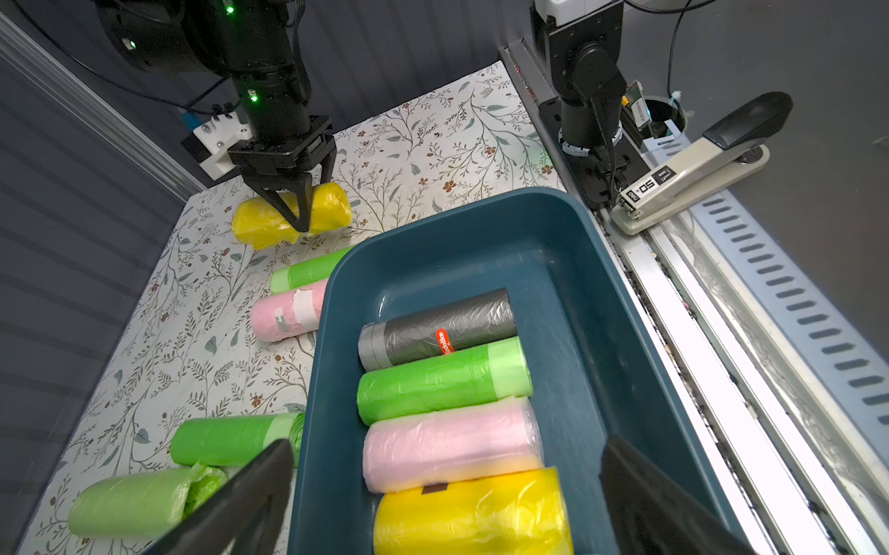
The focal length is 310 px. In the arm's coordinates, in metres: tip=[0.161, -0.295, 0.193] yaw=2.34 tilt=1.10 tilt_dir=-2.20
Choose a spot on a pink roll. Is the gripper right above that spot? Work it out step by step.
Pink roll: at (470, 442)
Going straight down, the gripper lands at: (516, 479)
Error right in the picture ~ -0.027 m
Error up in the picture ~ 0.021 m
Picture right, in the arm's axes = (cos(yaw), sin(yaw)) = (cos(2.34), sin(2.34)) = (-0.696, 0.718)
Picture up, in the arm's axes = (-sin(yaw), cos(yaw)) = (-0.718, -0.696)
Move = error right * picture right + error up * picture up = -0.027 * (-0.696, 0.718) + 0.021 * (-0.718, -0.696) = (0.004, -0.034) m
Target = tip + move = (0.161, -0.295) + (0.004, -0.034) = (0.165, -0.329) m
Distance to move = sqrt(0.004**2 + (-0.034)**2) = 0.034 m
Lined up (within 0.02 m)? 0.034 >= 0.02, so no
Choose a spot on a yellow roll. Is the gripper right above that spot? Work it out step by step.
Yellow roll: at (504, 513)
Going straight down, the gripper lands at: (516, 479)
Error right in the picture ~ -0.009 m
Error up in the picture ~ -0.016 m
Picture right, in the arm's axes = (cos(yaw), sin(yaw)) = (cos(2.34), sin(2.34)) = (-0.696, 0.718)
Picture up, in the arm's axes = (-sin(yaw), cos(yaw)) = (-0.718, -0.696)
Move = error right * picture right + error up * picture up = -0.009 * (-0.696, 0.718) + (-0.016) * (-0.718, -0.696) = (0.018, 0.005) m
Target = tip + move = (0.161, -0.295) + (0.018, 0.005) = (0.179, -0.290) m
Distance to move = sqrt(0.018**2 + 0.005**2) = 0.019 m
Lined up (within 0.02 m)? 0.019 < 0.02, so yes
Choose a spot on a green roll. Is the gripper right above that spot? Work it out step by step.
Green roll: at (479, 374)
Going straight down, the gripper lands at: (516, 479)
Error right in the picture ~ -0.019 m
Error up in the picture ~ 0.065 m
Picture right, in the arm's axes = (cos(yaw), sin(yaw)) = (cos(2.34), sin(2.34)) = (-0.696, 0.718)
Picture up, in the arm's axes = (-sin(yaw), cos(yaw)) = (-0.718, -0.696)
Move = error right * picture right + error up * picture up = -0.019 * (-0.696, 0.718) + 0.065 * (-0.718, -0.696) = (-0.033, -0.059) m
Target = tip + move = (0.161, -0.295) + (-0.033, -0.059) = (0.128, -0.354) m
Distance to move = sqrt((-0.033)**2 + (-0.059)**2) = 0.068 m
Lined up (within 0.02 m)? 0.068 >= 0.02, so no
